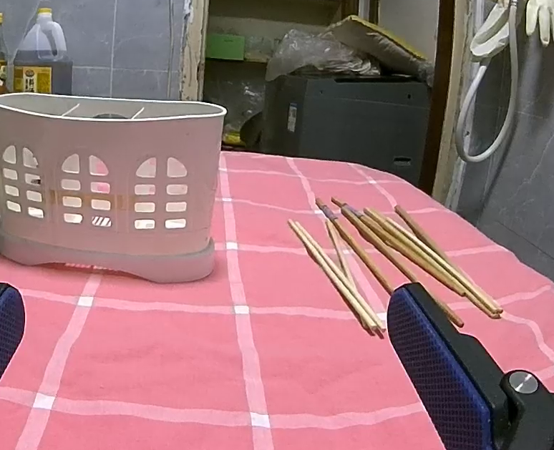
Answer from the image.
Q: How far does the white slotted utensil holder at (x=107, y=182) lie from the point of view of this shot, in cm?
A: 28.7
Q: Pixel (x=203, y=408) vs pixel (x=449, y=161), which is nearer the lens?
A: pixel (x=203, y=408)
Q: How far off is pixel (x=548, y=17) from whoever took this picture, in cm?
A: 74.8
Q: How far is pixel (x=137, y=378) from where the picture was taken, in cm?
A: 21.8
